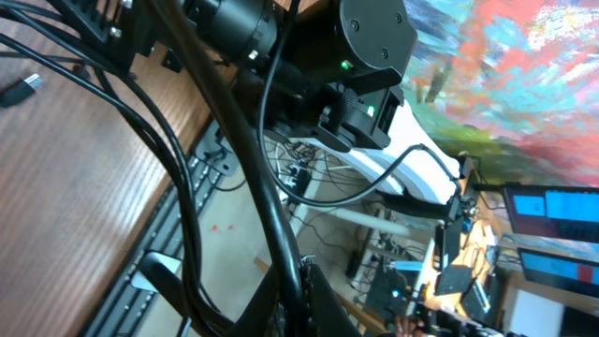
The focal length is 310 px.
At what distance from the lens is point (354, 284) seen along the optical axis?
8.089 ft

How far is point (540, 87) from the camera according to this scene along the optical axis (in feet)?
2.940

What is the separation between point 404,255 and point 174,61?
2.817 m

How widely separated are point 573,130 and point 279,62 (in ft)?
3.921

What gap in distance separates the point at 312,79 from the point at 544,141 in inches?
48.76

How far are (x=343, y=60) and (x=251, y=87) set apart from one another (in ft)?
0.619

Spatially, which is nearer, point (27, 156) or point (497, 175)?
point (27, 156)

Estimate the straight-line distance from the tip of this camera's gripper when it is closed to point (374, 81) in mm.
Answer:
173

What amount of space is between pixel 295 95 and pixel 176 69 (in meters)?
0.099

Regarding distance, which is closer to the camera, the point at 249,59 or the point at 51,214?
the point at 249,59

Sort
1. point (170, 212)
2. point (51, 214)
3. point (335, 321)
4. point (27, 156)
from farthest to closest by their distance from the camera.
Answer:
1. point (170, 212)
2. point (51, 214)
3. point (27, 156)
4. point (335, 321)

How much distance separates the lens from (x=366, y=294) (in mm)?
2582

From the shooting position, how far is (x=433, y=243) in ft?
3.975

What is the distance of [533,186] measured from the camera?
1.142 m

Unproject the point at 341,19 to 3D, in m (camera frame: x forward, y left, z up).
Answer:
(0.170, -0.023, 0.084)

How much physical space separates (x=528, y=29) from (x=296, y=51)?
83.3cm

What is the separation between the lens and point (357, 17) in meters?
0.176

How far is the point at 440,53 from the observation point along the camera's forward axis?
3.093 ft

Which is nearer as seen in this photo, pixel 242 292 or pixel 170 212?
pixel 170 212

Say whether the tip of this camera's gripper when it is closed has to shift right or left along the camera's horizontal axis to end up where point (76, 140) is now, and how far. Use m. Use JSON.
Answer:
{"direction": "left", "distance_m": 0.238}

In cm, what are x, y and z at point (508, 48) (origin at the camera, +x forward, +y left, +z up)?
(82.4, -57.0, 33.1)

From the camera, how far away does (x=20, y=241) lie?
0.302m

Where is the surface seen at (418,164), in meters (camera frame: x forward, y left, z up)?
(0.365, -0.142, 0.006)

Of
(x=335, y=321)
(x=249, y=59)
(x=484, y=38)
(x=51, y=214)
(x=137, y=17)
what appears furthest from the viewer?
(x=484, y=38)

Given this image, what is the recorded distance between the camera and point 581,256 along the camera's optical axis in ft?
5.081

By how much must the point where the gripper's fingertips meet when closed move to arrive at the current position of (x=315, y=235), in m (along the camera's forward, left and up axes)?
(1.921, -0.103, -0.405)

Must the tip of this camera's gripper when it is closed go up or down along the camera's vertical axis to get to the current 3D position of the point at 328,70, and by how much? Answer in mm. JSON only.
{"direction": "up", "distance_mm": 101}
